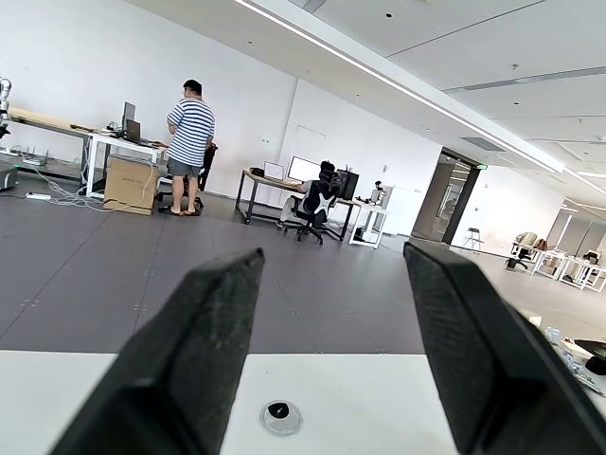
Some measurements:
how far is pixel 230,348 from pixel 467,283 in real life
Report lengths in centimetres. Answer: About 6.0 centimeters, straight-line.
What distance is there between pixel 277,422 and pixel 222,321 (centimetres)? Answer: Around 39.6 centimeters, point to point.
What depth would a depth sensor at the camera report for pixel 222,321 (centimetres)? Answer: The camera is 6.9 centimeters from pixel 222,321.
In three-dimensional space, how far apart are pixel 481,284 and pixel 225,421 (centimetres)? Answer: My estimate is 7.2 centimeters.
